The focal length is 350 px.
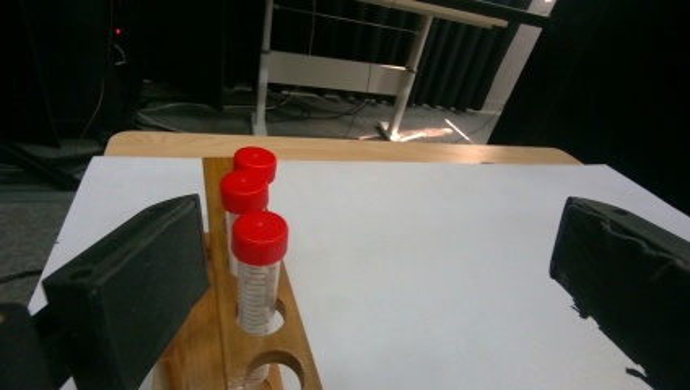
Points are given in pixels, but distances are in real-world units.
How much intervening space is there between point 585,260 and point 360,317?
0.688ft

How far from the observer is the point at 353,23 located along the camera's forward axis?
197.3cm

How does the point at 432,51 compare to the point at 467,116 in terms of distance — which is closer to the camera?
the point at 432,51

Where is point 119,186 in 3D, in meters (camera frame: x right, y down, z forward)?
(-0.211, -0.009, 0.328)

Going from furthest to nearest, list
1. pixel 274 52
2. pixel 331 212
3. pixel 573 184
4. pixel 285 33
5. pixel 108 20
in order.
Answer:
pixel 285 33 → pixel 274 52 → pixel 108 20 → pixel 573 184 → pixel 331 212

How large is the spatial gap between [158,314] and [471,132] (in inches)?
98.40

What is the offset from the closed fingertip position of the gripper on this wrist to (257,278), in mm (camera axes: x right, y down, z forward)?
(-43, 24, 21)

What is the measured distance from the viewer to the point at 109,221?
0.956 ft

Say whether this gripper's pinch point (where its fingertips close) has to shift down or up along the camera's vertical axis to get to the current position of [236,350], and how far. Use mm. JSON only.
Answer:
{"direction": "down", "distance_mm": 54}

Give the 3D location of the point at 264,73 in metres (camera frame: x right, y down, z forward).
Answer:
(-0.367, -0.556, 1.606)

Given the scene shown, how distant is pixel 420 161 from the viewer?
0.546 m

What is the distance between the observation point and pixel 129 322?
61 mm

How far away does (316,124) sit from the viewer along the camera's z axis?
6.424 ft

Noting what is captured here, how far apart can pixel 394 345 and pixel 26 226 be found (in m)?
1.236

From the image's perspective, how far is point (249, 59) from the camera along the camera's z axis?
2060 mm

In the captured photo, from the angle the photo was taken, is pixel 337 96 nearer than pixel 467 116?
Yes

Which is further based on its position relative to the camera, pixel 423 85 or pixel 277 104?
pixel 423 85

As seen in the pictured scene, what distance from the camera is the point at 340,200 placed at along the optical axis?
0.386m

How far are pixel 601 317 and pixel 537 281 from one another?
12.15 inches

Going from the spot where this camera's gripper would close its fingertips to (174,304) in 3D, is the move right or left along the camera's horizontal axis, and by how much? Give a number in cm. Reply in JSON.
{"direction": "left", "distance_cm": 4.5}

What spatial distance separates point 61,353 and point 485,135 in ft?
8.374

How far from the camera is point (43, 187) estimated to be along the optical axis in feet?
3.797

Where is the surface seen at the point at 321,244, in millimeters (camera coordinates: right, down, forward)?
(-22, 44, 323)

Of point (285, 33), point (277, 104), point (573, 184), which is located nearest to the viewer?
point (573, 184)

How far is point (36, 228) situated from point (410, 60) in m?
1.647

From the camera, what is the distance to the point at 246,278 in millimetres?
136

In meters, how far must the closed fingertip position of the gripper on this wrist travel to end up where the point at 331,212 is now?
0.253
